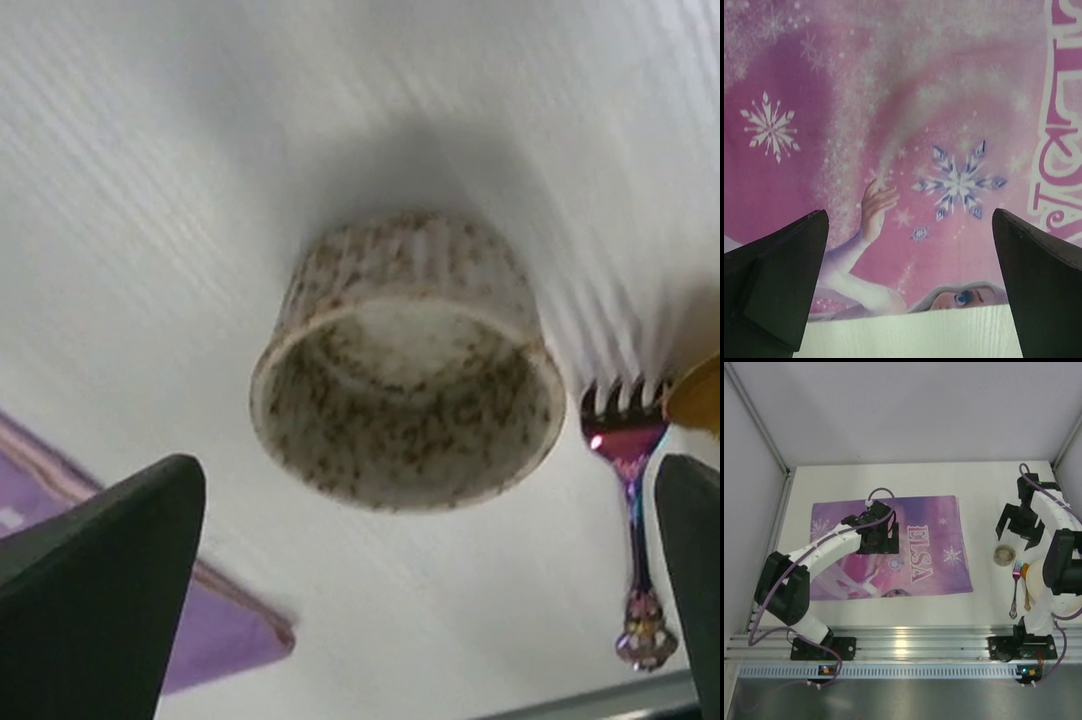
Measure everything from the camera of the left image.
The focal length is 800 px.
For the cup near column 396, row 361, the width is seven centimetres.
The tabletop near column 203, row 45 has a depth from the camera of sixteen centimetres.
In camera coordinates, the spoon near column 712, row 387 has a depth of twenty-two centimetres.
In this image, the depth of the fork near column 631, row 515 is roughly twenty-seven centimetres.
